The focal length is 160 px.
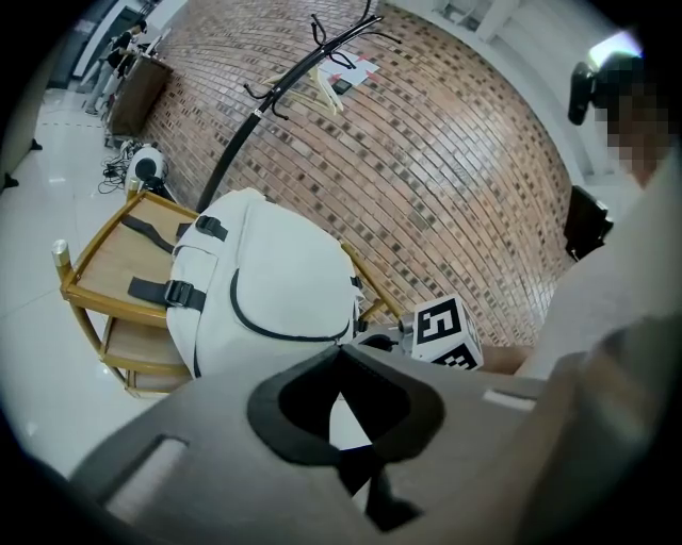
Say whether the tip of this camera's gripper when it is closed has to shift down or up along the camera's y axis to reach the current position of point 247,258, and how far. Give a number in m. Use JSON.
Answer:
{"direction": "up", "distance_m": 0.072}

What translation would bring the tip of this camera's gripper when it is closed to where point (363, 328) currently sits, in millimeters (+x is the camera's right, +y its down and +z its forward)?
(52, 104, 301)

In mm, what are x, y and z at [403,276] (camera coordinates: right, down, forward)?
(347, 38, 871)

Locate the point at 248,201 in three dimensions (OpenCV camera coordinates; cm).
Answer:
(-19.0, -14.0, 29.0)

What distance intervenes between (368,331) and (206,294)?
0.245 metres

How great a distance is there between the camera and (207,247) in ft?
0.664

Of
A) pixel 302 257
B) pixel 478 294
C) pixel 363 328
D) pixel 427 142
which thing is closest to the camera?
pixel 302 257

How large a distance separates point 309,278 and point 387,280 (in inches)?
26.24

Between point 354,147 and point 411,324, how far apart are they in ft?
2.820

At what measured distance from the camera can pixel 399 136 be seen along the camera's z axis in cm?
65.5

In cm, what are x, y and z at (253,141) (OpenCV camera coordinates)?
(-52.5, -76.7, 73.4)

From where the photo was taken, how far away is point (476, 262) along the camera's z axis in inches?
30.84

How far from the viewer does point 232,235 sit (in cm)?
23.8

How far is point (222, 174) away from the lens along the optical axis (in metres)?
0.511

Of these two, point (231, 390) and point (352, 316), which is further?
point (352, 316)

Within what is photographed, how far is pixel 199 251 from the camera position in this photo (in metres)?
0.192

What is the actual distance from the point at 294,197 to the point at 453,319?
886 mm

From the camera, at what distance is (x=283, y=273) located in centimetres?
27.1

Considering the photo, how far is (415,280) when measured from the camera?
0.868 m

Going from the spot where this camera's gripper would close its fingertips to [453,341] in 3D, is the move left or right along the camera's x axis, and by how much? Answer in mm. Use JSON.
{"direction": "right", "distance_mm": 97}

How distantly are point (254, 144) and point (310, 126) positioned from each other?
356 millimetres

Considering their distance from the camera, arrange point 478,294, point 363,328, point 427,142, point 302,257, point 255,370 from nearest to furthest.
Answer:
point 255,370 < point 302,257 < point 363,328 < point 427,142 < point 478,294

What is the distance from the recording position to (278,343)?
0.228 metres

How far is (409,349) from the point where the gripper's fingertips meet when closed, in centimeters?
11.0

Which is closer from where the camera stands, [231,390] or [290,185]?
[231,390]

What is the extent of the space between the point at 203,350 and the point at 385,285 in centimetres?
85.9

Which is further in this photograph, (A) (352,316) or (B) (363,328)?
(B) (363,328)
